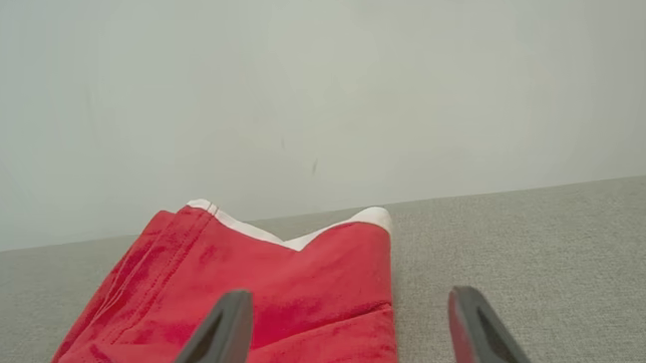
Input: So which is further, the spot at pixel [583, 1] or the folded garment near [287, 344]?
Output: the spot at pixel [583, 1]
